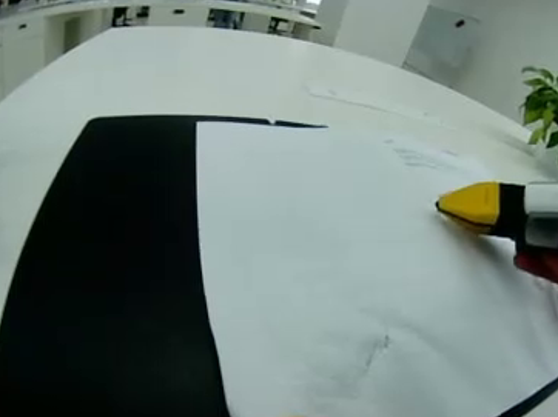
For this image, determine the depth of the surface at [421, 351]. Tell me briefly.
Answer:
I'd estimate 14.1 centimeters.
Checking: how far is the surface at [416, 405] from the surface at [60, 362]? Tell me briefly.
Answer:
16.2 centimeters
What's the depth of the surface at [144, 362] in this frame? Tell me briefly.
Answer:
Roughly 11.7 centimeters.
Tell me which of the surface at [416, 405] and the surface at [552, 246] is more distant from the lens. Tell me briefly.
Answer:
The surface at [552, 246] is the more distant one.
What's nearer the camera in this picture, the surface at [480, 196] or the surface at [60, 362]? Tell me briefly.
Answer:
It's the surface at [60, 362].
